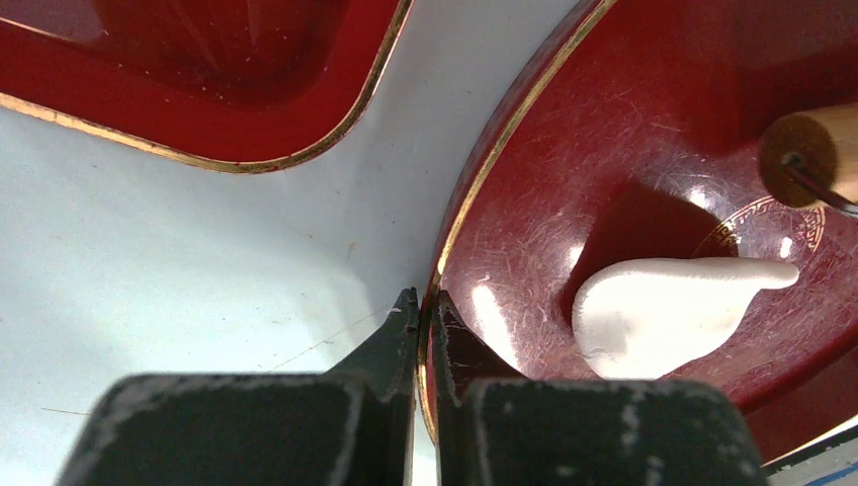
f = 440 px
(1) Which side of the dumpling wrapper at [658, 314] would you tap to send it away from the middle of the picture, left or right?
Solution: left
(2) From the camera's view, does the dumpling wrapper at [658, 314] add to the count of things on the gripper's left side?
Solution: no
